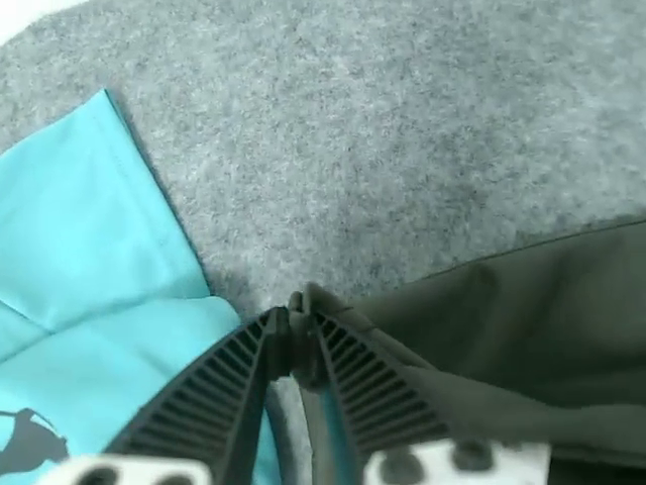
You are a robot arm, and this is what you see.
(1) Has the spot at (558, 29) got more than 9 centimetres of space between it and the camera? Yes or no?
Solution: yes
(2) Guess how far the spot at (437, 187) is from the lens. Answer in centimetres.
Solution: 16.2 centimetres
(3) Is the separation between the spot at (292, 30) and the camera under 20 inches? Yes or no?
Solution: yes
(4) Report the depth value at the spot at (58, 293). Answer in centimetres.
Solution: 18.3 centimetres
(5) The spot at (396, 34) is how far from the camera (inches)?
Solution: 6.6 inches
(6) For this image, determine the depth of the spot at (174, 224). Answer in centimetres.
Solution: 17.8 centimetres
